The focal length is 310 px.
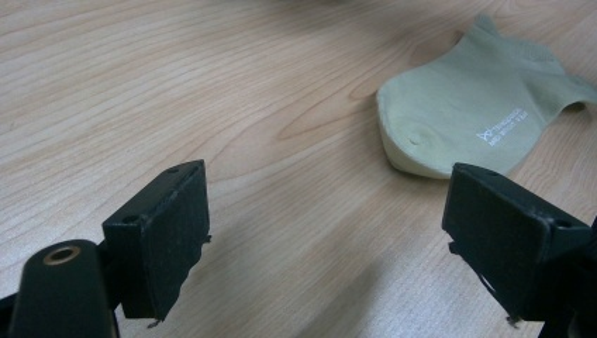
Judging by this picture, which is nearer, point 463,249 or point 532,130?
point 463,249

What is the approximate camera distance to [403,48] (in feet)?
0.659

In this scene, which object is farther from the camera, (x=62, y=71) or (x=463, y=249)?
(x=62, y=71)

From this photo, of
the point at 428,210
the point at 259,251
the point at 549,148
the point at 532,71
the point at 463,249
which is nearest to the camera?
the point at 463,249

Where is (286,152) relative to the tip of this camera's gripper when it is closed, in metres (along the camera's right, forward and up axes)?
(-0.015, 0.023, 0.015)

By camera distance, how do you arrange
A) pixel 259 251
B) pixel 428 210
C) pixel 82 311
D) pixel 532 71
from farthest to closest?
1. pixel 532 71
2. pixel 428 210
3. pixel 259 251
4. pixel 82 311

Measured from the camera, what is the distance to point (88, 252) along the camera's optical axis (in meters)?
0.059

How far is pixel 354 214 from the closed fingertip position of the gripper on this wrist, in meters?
0.022

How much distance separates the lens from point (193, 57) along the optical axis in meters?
0.158

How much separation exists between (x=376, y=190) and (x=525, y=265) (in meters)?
0.071

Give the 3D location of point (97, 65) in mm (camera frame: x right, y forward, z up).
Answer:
(-95, 143, 49)

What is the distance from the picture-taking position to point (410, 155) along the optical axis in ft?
0.423

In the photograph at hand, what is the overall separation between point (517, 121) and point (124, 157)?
20.5 centimetres

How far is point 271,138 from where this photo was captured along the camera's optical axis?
13.9 cm

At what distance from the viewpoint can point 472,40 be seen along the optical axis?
20.9cm

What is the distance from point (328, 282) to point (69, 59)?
0.501 ft

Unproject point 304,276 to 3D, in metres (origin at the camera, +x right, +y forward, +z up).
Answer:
(0.002, 0.109, -0.038)

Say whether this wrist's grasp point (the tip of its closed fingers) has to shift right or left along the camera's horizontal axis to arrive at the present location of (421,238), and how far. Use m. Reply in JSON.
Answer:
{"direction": "right", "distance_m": 0.041}

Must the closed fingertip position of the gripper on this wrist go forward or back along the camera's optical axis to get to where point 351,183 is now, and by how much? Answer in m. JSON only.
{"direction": "forward", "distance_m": 0.021}

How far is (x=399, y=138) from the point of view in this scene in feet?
0.491

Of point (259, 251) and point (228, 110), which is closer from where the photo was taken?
point (259, 251)

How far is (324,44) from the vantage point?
7.31 inches

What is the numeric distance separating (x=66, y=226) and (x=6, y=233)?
17 millimetres

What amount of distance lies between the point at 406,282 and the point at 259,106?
3.94 inches

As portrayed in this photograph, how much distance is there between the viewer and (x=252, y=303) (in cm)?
10.1

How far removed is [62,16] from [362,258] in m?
0.189

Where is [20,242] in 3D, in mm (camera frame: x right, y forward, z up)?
(-89, 97, -24)
